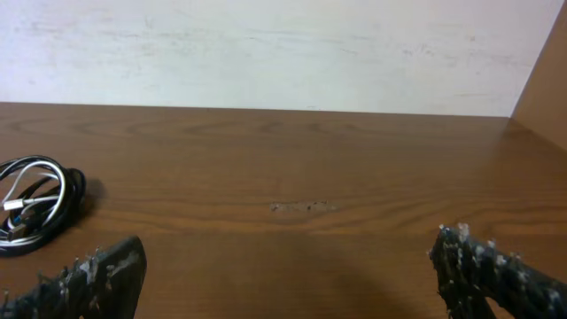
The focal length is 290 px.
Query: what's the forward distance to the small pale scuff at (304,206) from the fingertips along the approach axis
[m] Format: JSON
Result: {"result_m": 0.233}
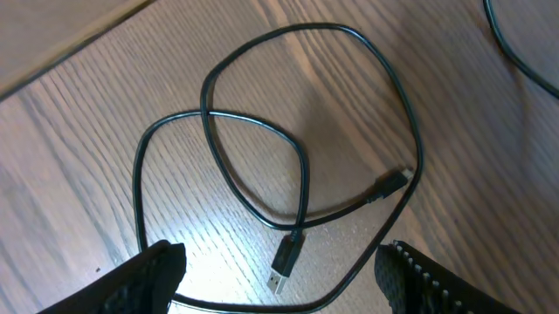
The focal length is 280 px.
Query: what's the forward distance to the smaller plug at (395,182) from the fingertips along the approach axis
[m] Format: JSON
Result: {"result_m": 0.103}
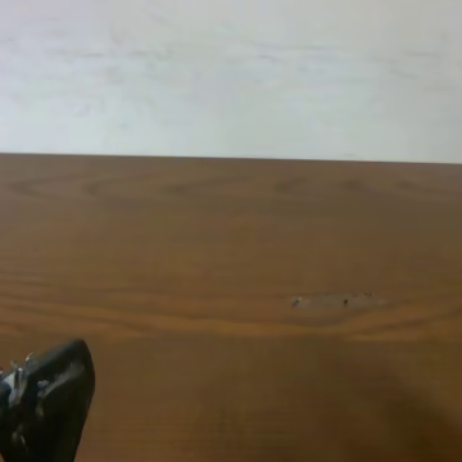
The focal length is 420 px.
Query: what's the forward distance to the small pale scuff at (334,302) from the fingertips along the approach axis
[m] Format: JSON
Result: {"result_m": 0.227}
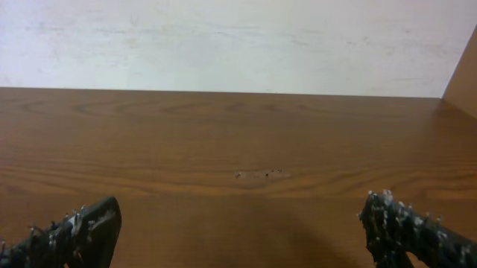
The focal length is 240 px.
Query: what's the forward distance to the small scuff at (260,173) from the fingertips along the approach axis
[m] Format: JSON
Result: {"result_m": 0.230}
